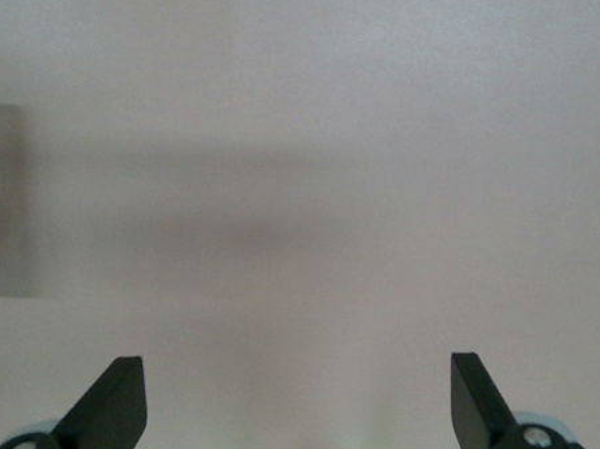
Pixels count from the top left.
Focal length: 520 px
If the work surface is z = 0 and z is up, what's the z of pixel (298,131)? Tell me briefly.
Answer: Relative to the work surface, the height of pixel (298,131) is 0.0 centimeters.
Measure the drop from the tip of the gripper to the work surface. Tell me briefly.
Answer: The fingertips are 47.9 centimeters off the work surface.
